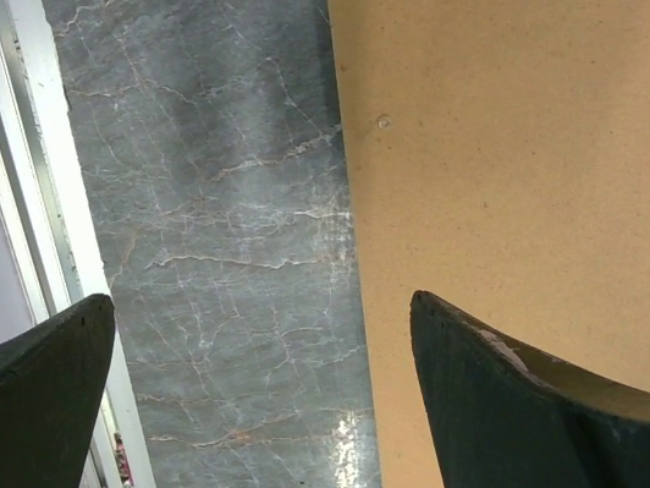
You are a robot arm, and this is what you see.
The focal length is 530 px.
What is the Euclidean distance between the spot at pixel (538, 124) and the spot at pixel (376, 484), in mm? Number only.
181
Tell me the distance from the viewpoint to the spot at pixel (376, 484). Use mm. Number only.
261
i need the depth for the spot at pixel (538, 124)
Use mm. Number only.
177
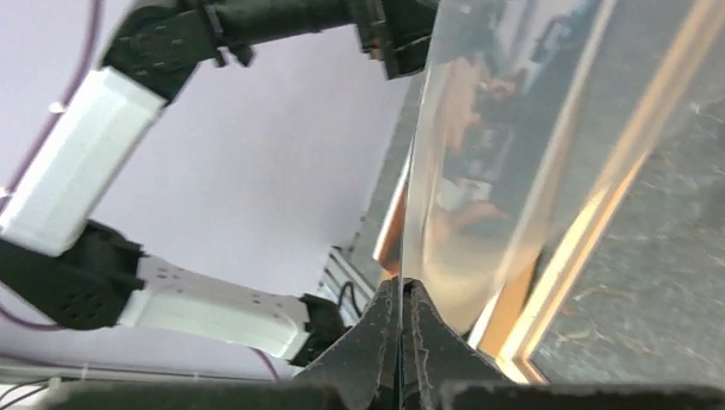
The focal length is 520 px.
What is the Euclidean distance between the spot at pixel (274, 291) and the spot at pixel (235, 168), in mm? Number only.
242
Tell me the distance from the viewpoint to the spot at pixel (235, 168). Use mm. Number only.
881
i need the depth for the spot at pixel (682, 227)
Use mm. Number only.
371
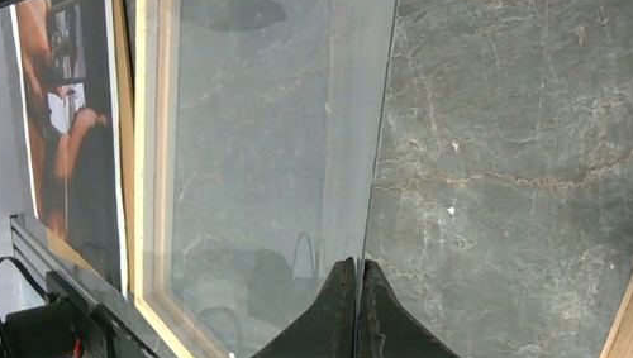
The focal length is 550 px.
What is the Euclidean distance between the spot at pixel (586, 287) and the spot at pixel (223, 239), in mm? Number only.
230
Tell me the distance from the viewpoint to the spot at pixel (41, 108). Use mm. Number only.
616
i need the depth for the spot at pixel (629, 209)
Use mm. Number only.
152
